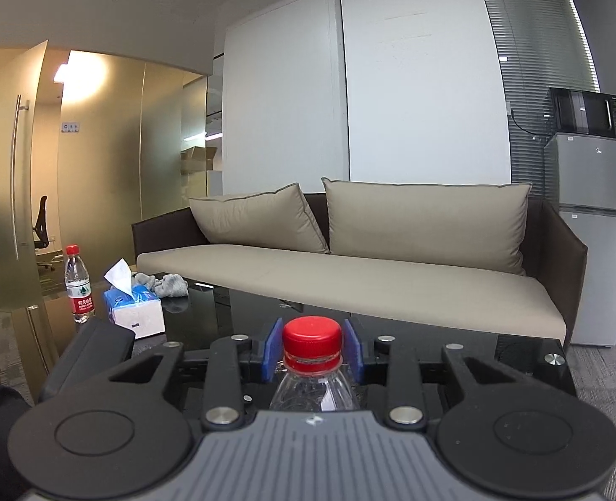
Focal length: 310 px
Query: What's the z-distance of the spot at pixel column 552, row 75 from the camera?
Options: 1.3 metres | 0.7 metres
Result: 1.3 metres
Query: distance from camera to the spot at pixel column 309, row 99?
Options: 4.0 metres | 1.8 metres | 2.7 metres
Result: 1.8 metres
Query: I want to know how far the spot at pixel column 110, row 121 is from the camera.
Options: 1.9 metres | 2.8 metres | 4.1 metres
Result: 2.8 metres
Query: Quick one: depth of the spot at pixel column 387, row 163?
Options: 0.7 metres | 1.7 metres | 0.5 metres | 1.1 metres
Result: 1.7 metres
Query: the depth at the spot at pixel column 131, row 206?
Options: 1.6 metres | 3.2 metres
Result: 3.2 metres
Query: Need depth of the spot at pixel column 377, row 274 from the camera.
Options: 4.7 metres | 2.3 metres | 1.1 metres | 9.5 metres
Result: 1.1 metres
